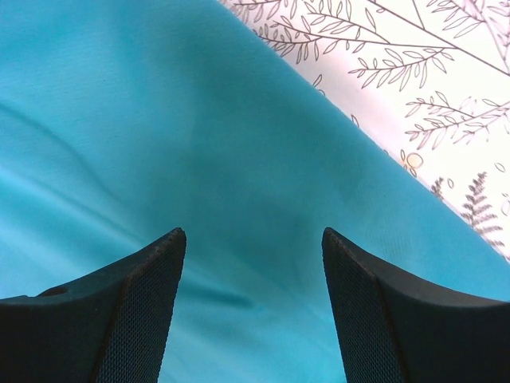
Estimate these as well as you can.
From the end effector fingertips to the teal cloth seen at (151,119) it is 73 mm.
